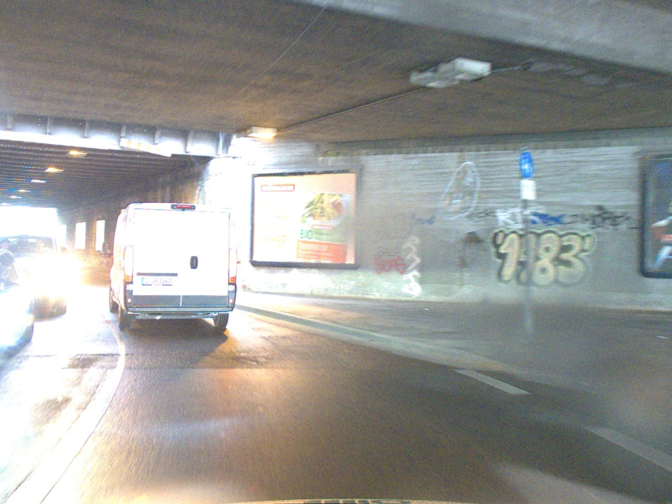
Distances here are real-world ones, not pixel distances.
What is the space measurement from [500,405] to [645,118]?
35.2 ft

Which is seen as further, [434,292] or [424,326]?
[434,292]

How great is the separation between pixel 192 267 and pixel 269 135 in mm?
6864

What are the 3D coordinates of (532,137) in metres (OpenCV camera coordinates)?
(5.11, -2.83, 17.71)

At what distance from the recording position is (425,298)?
18957 millimetres

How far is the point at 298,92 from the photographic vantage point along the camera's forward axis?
13.2m

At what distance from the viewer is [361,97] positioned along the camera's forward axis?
13.7m

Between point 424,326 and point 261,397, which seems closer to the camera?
point 261,397

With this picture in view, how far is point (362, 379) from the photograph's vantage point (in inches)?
324

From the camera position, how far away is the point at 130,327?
1142 cm

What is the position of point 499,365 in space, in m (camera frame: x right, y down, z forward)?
(2.23, 1.47, 9.29)

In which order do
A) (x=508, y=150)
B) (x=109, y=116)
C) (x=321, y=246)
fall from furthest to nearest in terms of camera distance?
(x=321, y=246), (x=508, y=150), (x=109, y=116)

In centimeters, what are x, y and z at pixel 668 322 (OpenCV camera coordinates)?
(655, 133, 1350)

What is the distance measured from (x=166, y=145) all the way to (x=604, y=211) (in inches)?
585

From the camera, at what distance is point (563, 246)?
681 inches

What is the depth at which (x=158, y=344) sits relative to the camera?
11073 mm

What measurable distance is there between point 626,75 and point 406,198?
8416 mm

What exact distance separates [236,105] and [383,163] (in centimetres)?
614

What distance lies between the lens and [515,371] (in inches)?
354

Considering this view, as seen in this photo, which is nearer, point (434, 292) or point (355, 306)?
point (355, 306)

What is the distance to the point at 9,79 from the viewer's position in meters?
12.5

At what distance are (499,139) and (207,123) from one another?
765cm

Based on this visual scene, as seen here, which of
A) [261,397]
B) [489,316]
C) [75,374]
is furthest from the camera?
[489,316]
